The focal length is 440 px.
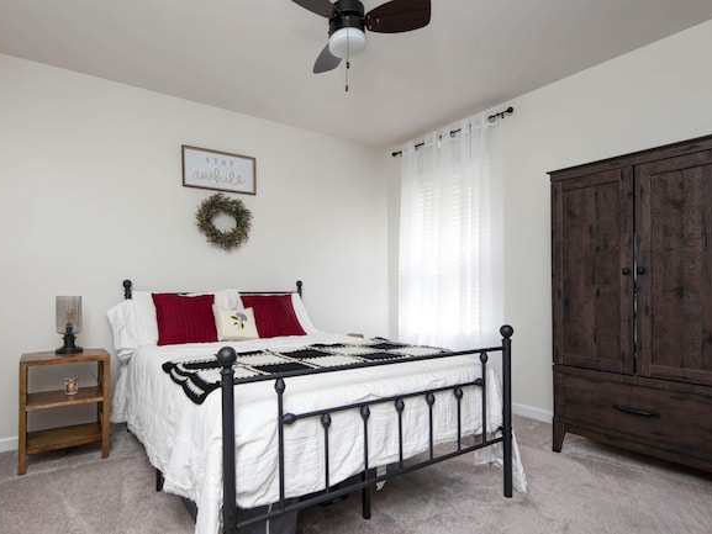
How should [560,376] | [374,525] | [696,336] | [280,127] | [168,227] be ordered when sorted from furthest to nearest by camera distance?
[280,127], [168,227], [560,376], [696,336], [374,525]

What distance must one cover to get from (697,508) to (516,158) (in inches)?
101

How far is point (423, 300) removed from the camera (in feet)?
14.2

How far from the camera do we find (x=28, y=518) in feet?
6.43

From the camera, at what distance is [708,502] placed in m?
2.16

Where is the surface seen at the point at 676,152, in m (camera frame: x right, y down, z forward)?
(1.71, -0.61, 2.40)

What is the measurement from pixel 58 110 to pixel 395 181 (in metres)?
3.09

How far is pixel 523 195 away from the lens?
11.8ft

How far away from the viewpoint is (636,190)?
2.55m

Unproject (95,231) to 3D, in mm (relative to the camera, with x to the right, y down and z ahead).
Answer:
(-1887, -260, 3145)

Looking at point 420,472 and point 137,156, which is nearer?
point 420,472

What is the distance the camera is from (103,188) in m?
3.19

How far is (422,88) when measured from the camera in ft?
11.2

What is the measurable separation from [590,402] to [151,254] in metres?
3.21

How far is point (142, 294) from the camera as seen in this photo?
3.17 metres

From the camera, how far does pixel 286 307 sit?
3.59m

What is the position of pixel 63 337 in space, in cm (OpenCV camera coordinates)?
(-189, 45, 280)

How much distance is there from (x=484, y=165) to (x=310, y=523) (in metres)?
3.03

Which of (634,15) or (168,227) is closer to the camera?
(634,15)

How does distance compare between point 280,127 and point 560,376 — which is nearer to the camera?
point 560,376

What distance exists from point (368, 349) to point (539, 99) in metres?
2.45

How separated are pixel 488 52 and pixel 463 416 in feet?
7.53

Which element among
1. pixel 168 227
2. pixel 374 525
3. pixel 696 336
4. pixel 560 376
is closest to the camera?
pixel 374 525
